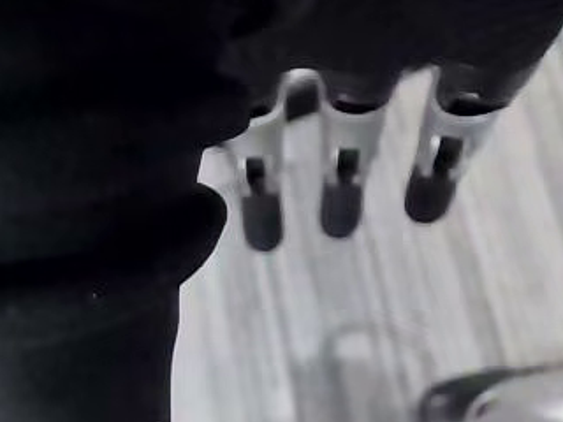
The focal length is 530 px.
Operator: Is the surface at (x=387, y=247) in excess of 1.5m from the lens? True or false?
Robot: false
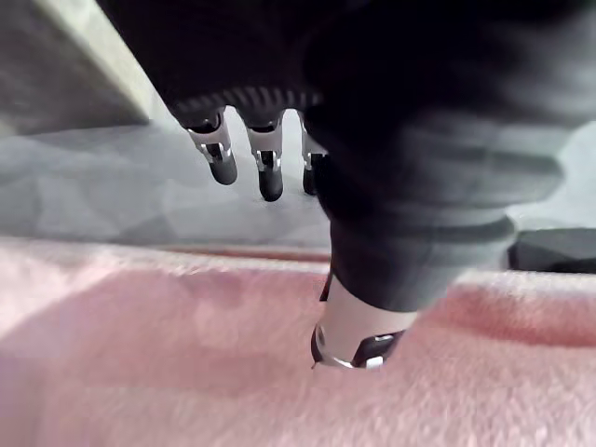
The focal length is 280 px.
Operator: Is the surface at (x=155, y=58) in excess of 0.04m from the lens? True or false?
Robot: true
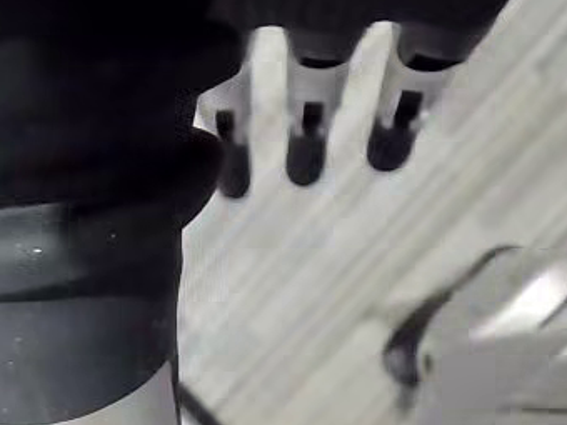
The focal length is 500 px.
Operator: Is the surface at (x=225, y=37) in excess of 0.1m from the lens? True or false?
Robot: false
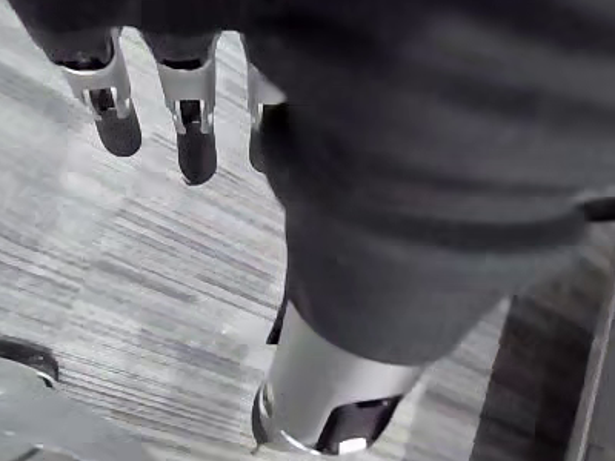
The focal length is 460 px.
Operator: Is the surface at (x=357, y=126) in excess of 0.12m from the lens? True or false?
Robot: false
